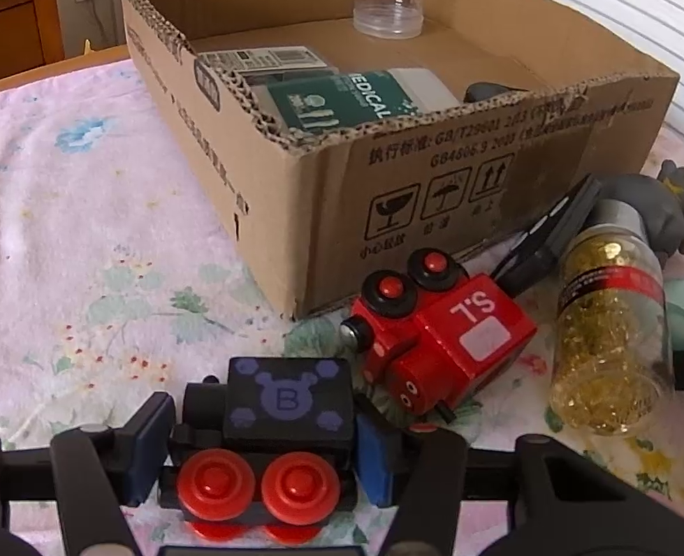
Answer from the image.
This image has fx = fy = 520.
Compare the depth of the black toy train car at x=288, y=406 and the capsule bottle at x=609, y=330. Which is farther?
The capsule bottle.
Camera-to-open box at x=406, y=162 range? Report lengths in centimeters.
15.6 cm.
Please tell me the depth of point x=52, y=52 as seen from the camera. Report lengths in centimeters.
88.8 cm.
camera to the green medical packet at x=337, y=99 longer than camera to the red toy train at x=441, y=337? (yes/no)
Yes.
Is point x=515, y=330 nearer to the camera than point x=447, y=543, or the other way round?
Point x=447, y=543.
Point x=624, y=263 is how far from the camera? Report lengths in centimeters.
17.1 cm.
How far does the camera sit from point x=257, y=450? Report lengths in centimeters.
12.4 cm.
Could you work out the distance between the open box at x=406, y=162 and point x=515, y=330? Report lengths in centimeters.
6.5 cm.
